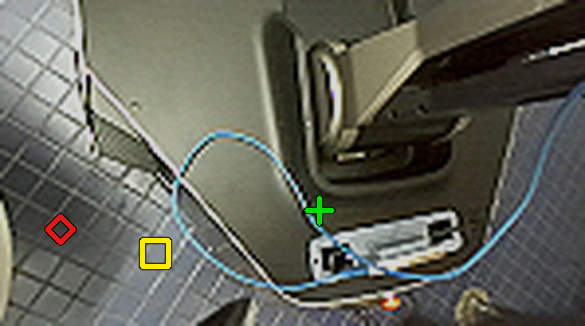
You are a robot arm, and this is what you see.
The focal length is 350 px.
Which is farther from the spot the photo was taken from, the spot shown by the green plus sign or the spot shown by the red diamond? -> The spot shown by the red diamond
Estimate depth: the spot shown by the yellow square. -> Around 646 millimeters
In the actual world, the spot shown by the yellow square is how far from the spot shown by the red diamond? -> Around 158 millimeters
